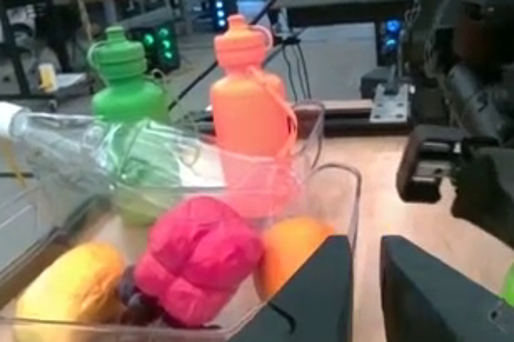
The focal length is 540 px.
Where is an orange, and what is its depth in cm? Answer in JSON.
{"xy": [294, 237], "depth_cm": 38.0}
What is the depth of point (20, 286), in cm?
42.8
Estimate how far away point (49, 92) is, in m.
4.368
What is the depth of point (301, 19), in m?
1.211
